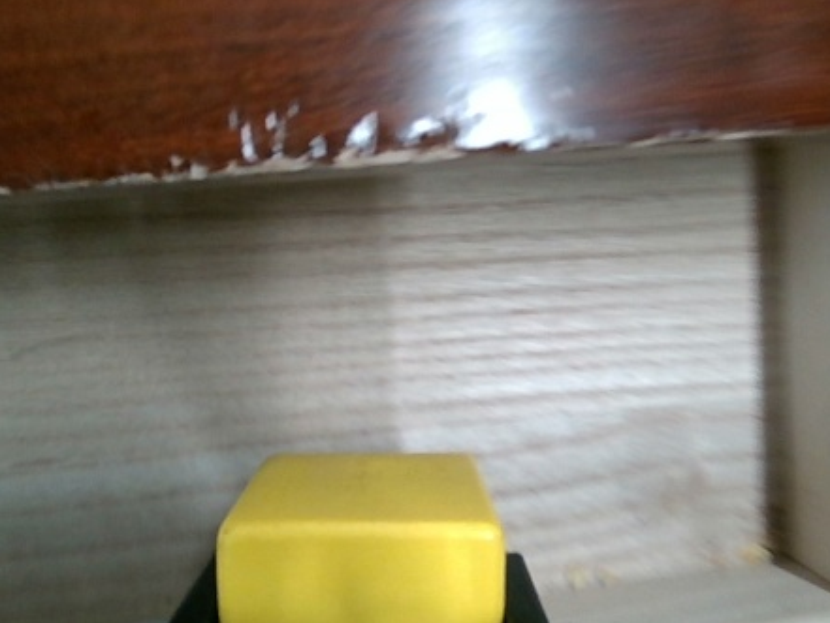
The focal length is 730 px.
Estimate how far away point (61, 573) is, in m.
0.21
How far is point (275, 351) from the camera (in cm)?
21.1
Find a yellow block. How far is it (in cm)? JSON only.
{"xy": [362, 563], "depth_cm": 13.2}
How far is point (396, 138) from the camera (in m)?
0.13
